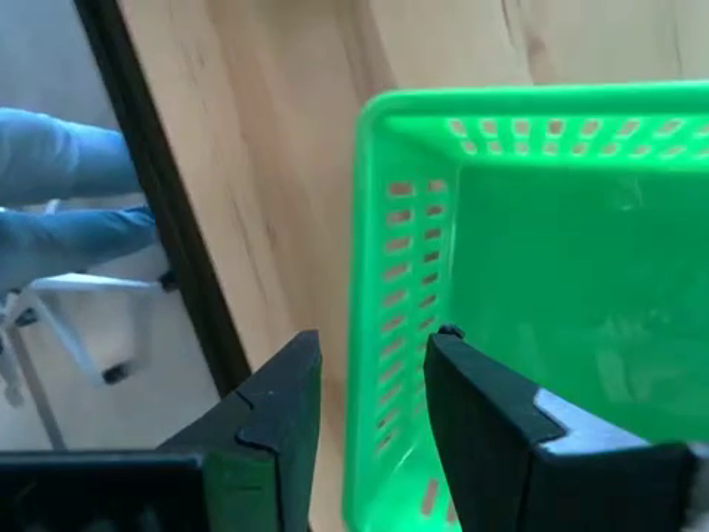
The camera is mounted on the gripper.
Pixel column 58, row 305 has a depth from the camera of 4.3 ft.
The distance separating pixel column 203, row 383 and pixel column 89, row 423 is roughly 1.6 ft.
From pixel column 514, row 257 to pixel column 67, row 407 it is 5.3 ft.
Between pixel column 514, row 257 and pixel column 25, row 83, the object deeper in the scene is pixel column 25, row 83.
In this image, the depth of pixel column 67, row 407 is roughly 4.6 ft.
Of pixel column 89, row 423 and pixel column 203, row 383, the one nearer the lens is pixel column 203, row 383.
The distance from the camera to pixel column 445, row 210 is 0.5 ft.
